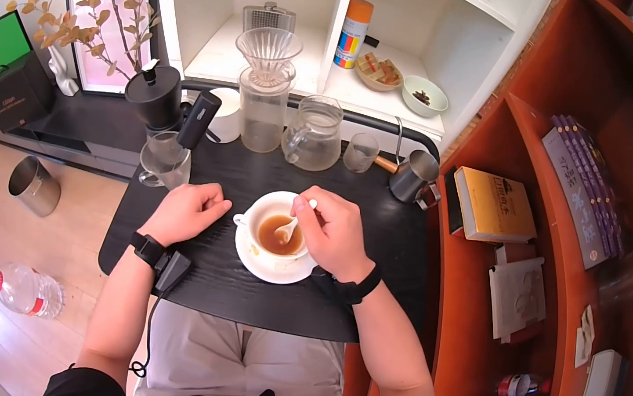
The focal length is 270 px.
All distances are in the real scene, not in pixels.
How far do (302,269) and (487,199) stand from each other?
0.47m

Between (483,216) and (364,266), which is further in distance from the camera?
(483,216)

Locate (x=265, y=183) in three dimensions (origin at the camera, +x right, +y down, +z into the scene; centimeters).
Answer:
(-9.7, -2.8, 50.6)

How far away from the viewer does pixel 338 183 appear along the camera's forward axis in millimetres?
524

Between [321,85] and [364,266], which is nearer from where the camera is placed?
[364,266]

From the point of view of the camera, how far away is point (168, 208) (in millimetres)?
351

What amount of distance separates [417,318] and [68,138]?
143.2cm

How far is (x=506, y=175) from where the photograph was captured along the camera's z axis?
2.063ft

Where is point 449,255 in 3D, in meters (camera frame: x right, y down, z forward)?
(0.315, 0.134, 0.571)

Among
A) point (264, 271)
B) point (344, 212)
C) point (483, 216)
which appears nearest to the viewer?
point (344, 212)

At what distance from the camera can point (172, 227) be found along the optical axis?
33.7cm

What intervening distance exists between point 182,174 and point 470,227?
59.6 cm

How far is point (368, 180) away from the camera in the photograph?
536 mm

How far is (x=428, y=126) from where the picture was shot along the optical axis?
0.63 metres

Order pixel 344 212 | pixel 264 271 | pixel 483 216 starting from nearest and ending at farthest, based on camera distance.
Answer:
pixel 344 212
pixel 264 271
pixel 483 216

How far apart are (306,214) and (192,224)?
17.0cm

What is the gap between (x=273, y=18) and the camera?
0.51m

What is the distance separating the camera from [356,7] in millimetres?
518

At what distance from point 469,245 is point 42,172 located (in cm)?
167.0

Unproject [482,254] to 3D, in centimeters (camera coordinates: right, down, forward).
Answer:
(42.5, 14.5, 58.2)

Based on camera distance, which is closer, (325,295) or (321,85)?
(325,295)

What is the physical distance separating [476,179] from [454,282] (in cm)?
24.5

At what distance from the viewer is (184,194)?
0.37 meters
